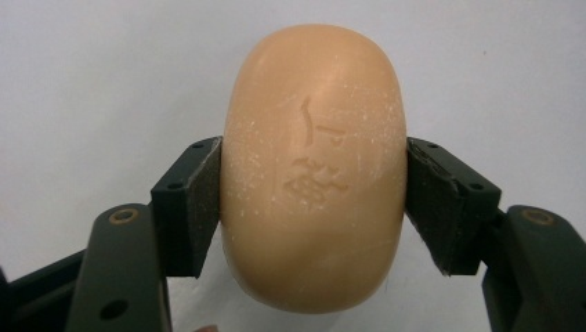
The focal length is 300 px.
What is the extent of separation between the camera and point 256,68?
9.1 cm

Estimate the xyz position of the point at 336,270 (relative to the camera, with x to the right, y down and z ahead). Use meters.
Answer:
(0.012, 0.029, 0.082)

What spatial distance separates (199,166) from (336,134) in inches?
1.49

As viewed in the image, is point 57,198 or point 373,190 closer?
point 373,190

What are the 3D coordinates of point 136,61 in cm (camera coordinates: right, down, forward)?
(-8.1, -5.4, 15.3)

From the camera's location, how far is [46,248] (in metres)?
0.134

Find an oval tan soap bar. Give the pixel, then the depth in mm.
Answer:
[315,166], 80 mm

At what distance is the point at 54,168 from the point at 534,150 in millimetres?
240

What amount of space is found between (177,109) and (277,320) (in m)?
0.110

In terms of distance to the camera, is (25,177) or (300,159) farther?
(25,177)

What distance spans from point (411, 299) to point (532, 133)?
0.108 metres

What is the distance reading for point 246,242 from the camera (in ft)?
0.274

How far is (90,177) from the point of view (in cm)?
14.1

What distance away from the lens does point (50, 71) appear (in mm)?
150

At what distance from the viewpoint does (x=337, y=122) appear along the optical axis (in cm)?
8.2

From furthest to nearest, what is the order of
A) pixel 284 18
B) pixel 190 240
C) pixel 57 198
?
pixel 284 18
pixel 57 198
pixel 190 240

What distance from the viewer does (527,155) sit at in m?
0.154

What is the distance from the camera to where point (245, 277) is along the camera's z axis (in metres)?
0.086
